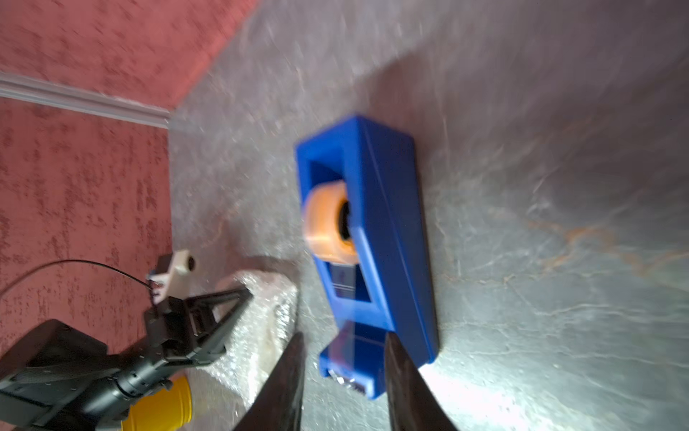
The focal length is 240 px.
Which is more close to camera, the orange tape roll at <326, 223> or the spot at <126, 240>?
orange tape roll at <326, 223>

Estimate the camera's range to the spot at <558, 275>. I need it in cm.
12.8

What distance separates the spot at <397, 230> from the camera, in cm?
14.6

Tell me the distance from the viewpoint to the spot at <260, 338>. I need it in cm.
28.3

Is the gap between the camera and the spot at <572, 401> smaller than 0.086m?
no

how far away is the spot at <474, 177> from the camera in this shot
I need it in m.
0.154

